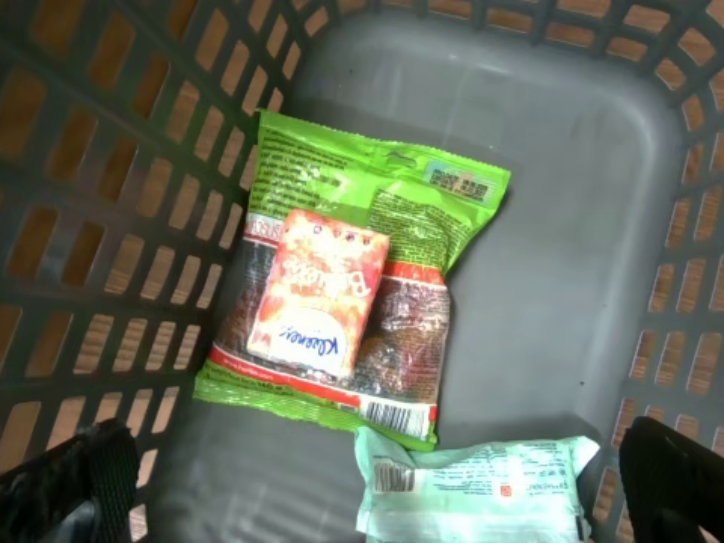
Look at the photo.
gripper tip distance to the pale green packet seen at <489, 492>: 17 cm.
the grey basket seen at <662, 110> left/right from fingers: Right 16 cm.
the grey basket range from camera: 28 cm.
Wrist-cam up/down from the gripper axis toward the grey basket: Up.
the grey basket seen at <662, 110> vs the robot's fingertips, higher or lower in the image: Higher.
